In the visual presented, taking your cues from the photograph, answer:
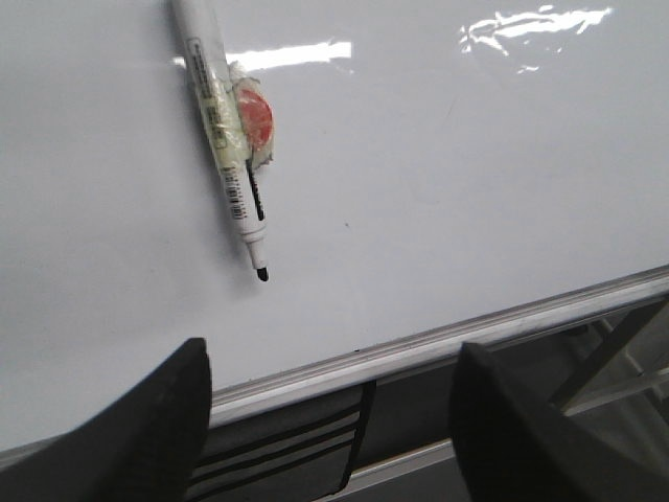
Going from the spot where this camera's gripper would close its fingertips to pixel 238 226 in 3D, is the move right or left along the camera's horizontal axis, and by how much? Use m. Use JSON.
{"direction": "left", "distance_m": 0.042}

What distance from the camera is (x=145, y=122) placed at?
0.739ft

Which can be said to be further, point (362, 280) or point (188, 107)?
point (362, 280)

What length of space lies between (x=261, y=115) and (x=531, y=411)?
0.18 meters

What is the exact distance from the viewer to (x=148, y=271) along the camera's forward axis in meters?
0.24

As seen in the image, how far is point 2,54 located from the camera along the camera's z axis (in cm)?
20.4

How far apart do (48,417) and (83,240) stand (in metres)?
0.09

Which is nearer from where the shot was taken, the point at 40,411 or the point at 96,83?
the point at 96,83

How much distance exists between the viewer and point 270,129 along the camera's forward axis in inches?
9.14

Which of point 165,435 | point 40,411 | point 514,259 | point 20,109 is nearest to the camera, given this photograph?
point 165,435

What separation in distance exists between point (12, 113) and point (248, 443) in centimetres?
28.3

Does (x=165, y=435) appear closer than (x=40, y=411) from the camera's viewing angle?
Yes

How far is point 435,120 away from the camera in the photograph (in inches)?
10.61

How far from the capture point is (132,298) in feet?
0.80

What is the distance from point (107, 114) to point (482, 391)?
0.19 meters

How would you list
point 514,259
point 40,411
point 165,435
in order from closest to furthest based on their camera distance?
point 165,435 → point 40,411 → point 514,259

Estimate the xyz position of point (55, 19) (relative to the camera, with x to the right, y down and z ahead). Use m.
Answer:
(-0.111, -0.084, 0.207)

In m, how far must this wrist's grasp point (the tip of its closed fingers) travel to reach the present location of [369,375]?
0.18

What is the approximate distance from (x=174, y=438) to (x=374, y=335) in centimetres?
21.0

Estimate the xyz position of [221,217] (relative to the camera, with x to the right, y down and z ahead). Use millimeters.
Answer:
(-54, -6, 246)

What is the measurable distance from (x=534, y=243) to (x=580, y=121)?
0.242 ft

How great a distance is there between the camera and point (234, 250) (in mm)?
252

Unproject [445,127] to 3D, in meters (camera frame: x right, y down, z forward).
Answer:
(0.058, -0.054, 0.272)

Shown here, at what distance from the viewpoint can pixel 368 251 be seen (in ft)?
0.91

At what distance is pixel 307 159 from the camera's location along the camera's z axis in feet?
0.83

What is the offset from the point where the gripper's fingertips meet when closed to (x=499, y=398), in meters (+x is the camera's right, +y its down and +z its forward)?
(0.029, -0.004, -0.026)

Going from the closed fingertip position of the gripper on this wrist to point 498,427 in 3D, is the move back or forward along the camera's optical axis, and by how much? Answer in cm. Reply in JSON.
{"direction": "back", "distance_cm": 2.6}
